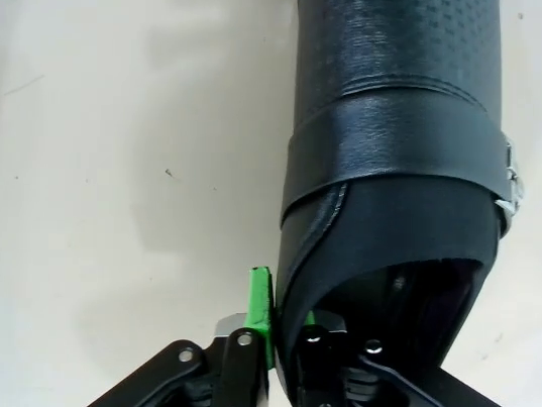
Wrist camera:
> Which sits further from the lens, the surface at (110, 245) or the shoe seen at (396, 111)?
surface at (110, 245)
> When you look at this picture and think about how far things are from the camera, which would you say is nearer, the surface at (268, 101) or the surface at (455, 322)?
surface at (455, 322)
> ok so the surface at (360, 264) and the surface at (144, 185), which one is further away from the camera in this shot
surface at (144, 185)
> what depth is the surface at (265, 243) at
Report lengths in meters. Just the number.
0.19
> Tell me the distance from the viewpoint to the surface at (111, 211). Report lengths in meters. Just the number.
0.17
